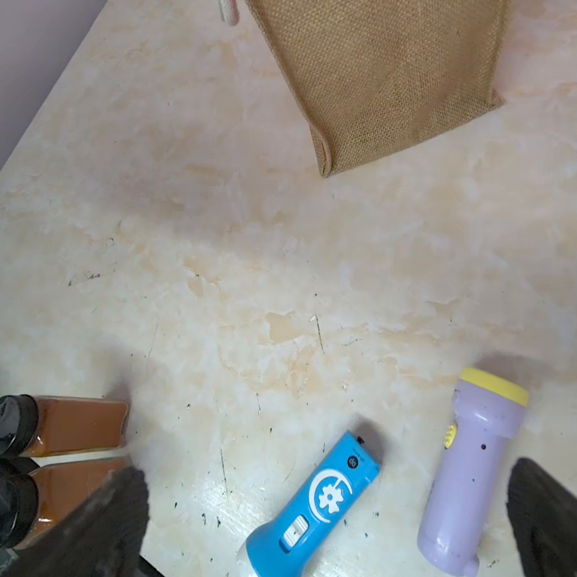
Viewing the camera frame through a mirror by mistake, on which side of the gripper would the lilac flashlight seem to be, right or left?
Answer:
Left
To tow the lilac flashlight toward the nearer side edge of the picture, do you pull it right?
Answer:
Yes
